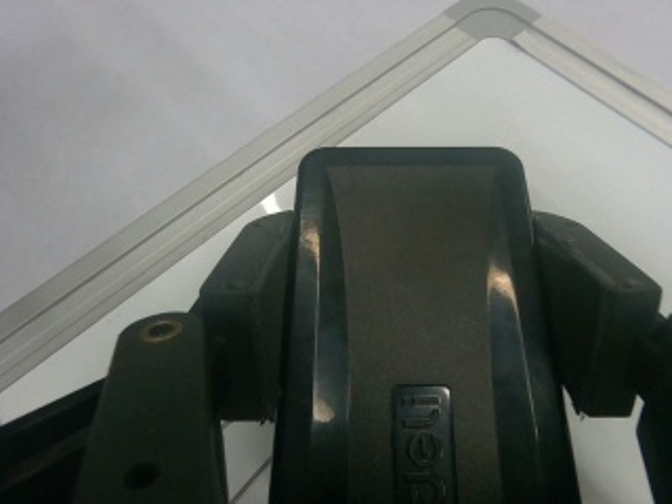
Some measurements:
> Can you see whether pixel (639, 78) or pixel (435, 372) is farther from the camera? Use a full sentence.
Of pixel (639, 78) and pixel (435, 372), the camera is farther from pixel (639, 78).
> Can you see whether pixel (656, 55) or pixel (360, 433) is farther from the camera? Use a full sentence.
Of pixel (656, 55) and pixel (360, 433), the camera is farther from pixel (656, 55).
> What's the distance to the black whiteboard eraser @ (410, 305) from the camera position? (Unit: cm) Use a full sentence.
The z-distance from the camera to the black whiteboard eraser @ (410, 305) is 7.6cm.
> Depth of pixel (614, 322) from the viewer? (Unit: cm) Use a full sentence.
The distance from the camera to pixel (614, 322) comes out to 6.5cm.
> distance camera pixel (607, 370)
(Unit: cm) Use a full sentence.
Seen from the camera, pixel (607, 370) lies at a depth of 6.8cm.
